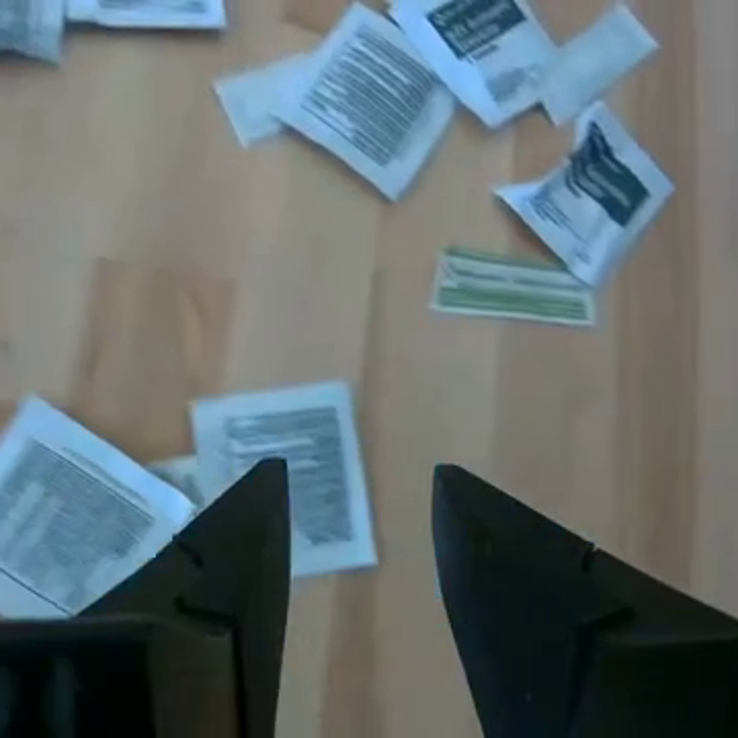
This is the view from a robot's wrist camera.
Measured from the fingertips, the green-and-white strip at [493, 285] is 0.136 metres away.
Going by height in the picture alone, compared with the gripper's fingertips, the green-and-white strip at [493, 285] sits higher.
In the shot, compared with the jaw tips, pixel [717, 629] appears lower.
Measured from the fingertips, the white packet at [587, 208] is 0.172 metres away.
